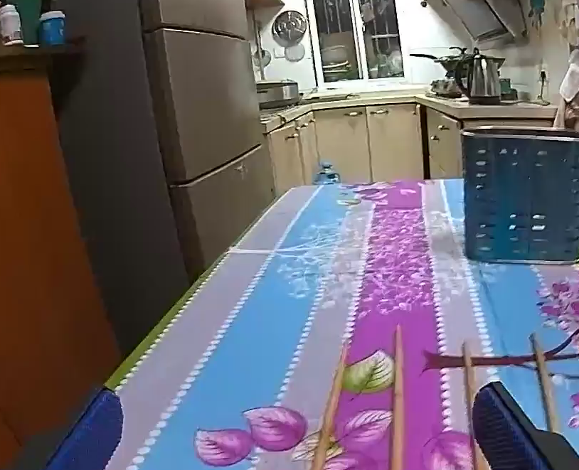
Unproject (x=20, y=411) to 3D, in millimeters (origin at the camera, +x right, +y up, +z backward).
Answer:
(-519, -330, -677)

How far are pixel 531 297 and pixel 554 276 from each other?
56 millimetres

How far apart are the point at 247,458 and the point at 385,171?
10.383ft

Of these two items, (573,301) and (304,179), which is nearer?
(573,301)

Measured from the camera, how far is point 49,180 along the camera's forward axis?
83.5 centimetres

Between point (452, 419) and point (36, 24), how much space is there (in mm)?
1007

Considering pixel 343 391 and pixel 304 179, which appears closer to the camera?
pixel 343 391

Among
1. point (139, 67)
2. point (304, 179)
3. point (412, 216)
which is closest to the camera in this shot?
point (412, 216)

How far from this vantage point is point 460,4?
2.425 m

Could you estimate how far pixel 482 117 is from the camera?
5.426 ft

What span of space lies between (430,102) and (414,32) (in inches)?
53.79

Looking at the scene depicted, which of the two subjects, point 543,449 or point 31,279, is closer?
point 543,449

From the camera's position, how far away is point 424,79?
3398mm

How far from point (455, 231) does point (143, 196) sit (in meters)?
0.702

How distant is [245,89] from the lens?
1277mm

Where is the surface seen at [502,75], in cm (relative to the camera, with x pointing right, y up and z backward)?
(134.1, 103.3, -241.8)

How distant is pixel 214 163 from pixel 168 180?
15.6 centimetres

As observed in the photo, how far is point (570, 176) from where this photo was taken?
391 mm

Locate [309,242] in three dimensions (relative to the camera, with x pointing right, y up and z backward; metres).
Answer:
(0.027, -0.010, -0.586)

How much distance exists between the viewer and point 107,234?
1.016 m

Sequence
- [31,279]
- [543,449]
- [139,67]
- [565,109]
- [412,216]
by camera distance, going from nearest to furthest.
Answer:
1. [543,449]
2. [412,216]
3. [31,279]
4. [139,67]
5. [565,109]

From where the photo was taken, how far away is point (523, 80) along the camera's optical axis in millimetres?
2154

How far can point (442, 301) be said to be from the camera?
0.395 metres
